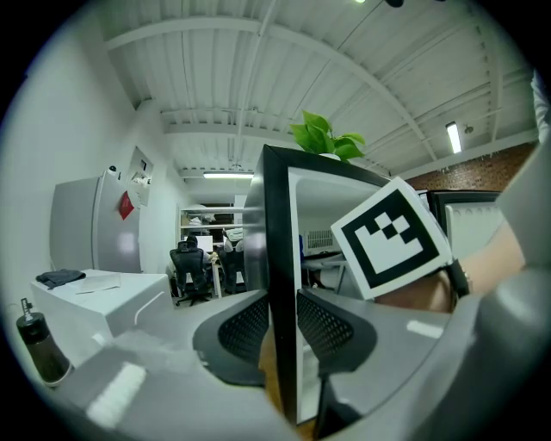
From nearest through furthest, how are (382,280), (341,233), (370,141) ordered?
(382,280), (341,233), (370,141)

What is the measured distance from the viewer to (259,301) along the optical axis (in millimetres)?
95

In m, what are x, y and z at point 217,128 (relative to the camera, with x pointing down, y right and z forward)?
(-1.565, -1.039, 1.721)

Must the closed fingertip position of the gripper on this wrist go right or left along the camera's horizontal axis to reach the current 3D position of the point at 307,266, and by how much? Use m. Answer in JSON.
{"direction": "right", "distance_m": 0.023}

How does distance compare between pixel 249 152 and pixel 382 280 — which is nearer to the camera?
pixel 382 280

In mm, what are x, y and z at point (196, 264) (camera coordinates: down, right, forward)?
(638, -1315, 1776)

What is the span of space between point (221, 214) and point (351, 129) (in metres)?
3.57

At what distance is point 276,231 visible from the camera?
0.10m

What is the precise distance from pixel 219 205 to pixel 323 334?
14.599 feet

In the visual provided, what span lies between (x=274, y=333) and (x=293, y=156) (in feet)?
0.57

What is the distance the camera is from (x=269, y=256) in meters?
0.10

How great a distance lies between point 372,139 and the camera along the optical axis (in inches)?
80.28

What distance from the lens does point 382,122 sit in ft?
5.12

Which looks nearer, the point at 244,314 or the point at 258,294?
the point at 244,314

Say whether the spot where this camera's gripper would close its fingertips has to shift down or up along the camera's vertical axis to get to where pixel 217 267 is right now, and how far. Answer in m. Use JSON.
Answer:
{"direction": "down", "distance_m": 0.702}

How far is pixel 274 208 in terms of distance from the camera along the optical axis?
0.337 feet

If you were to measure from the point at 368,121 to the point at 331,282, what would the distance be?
275.2 cm

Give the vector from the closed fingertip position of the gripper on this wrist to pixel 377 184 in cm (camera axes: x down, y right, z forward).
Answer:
(-11.1, 13.3, 5.0)

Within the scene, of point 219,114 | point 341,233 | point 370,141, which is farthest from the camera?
point 370,141

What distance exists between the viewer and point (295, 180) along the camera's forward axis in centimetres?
11.3

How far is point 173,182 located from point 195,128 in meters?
1.56

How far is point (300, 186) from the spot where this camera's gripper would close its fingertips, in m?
0.10

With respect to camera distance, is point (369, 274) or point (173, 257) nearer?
point (369, 274)

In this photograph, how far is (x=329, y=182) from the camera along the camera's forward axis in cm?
13.0

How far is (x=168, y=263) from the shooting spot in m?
2.07

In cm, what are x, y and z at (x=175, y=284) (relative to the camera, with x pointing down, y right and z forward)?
(121.4, -211.3, 203.5)

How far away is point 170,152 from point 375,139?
4.05 metres
